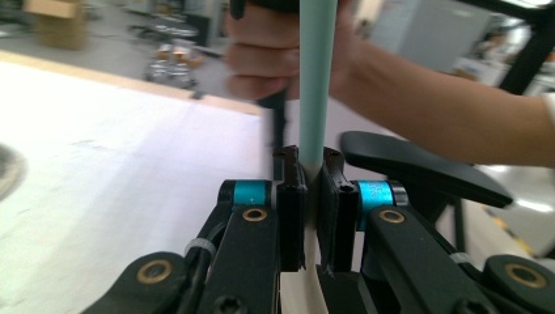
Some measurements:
1. Which is closer to the camera if you compare the thin pale green utensil handle at column 317, row 79 and the spot at column 464, row 114? Use a full sentence.
Comparing the thin pale green utensil handle at column 317, row 79 and the spot at column 464, row 114, the smaller distance from the camera belongs to the thin pale green utensil handle at column 317, row 79.
2. Which is closer to the camera if you compare the spot at column 94, row 63 and the spot at column 392, row 155? Use a full sentence.
Comparing the spot at column 94, row 63 and the spot at column 392, row 155, the smaller distance from the camera belongs to the spot at column 392, row 155.
3. Which is closer to the camera if you compare the spot at column 47, row 87 and the spot at column 444, row 134? Use a full sentence.
Comparing the spot at column 47, row 87 and the spot at column 444, row 134, the smaller distance from the camera belongs to the spot at column 444, row 134.
4. distance from the spot at column 47, row 87 to the spot at column 392, row 155? Roughly is fine. Use a full sentence.
The actual distance between the spot at column 47, row 87 and the spot at column 392, row 155 is close to 510 millimeters.
5. what's the real distance the thin pale green utensil handle at column 317, row 79 to the spot at column 221, row 152
Roughly is fine. Use a full sentence.
In the real scene, the thin pale green utensil handle at column 317, row 79 and the spot at column 221, row 152 are separated by 318 millimeters, point to point.
6. From this vantage point, how far off is the spot at column 245, row 169? Roughly is fine. Use a full sentence.
The spot at column 245, row 169 lies at roughly 362 millimeters from the camera.
7. From the camera, how far is the spot at column 221, row 152? Roughly is fine. Use a full sentence.
From the viewpoint of this photo, the spot at column 221, row 152 is 384 millimeters away.
